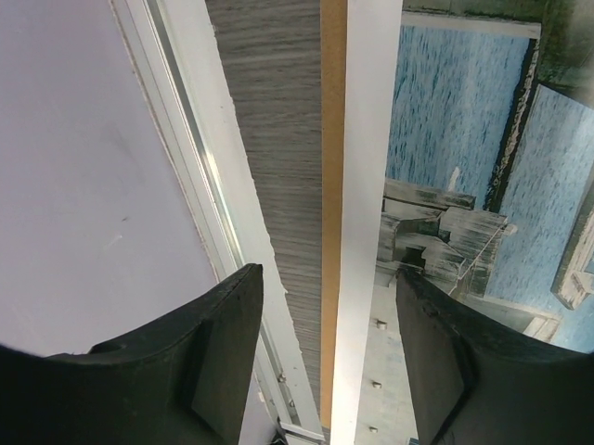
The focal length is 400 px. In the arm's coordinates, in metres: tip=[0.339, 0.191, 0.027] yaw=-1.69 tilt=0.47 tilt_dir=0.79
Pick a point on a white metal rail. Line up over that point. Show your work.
White metal rail: pixel (204, 140)
Going straight down, the gripper lands at: (338, 259)
Error right in the image ≈ -0.071 m
Error up in the image ≈ 0.031 m
Image right, in the arm's axes = (cos(yaw), sin(yaw)) = (cos(-1.69), sin(-1.69)) = (-0.119, -0.993)
Image up, in the arm's axes = (-sin(yaw), cos(yaw)) = (0.993, -0.119)
Move = error right × image right + error up × image up = -0.071 × (-0.119, -0.993) + 0.031 × (0.993, -0.119) = (0.039, 0.067) m
New position = tip + move = (0.339, 0.191) + (0.039, 0.067) = (0.378, 0.258) m
Distance to move = √(0.039² + 0.067²) = 0.078 m
Lined up already (within 0.02 m)? 0.078 ≥ 0.02, so no
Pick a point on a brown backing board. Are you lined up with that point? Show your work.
Brown backing board: pixel (333, 140)
Going straight down, the gripper lands at: (338, 259)
Error right in the image ≈ -0.001 m
Error up in the image ≈ 0.049 m
Image right, in the arm's axes = (cos(yaw), sin(yaw)) = (cos(-1.69), sin(-1.69)) = (-0.119, -0.993)
Image up, in the arm's axes = (-sin(yaw), cos(yaw)) = (0.993, -0.119)
Move = error right × image right + error up × image up = -0.001 × (-0.119, -0.993) + 0.049 × (0.993, -0.119) = (0.049, -0.005) m
New position = tip + move = (0.339, 0.191) + (0.049, -0.005) = (0.388, 0.186) m
Distance to move = √(0.049² + (-0.005)²) = 0.049 m
Lined up (within 0.02 m)? 0.049 ≥ 0.02, so no
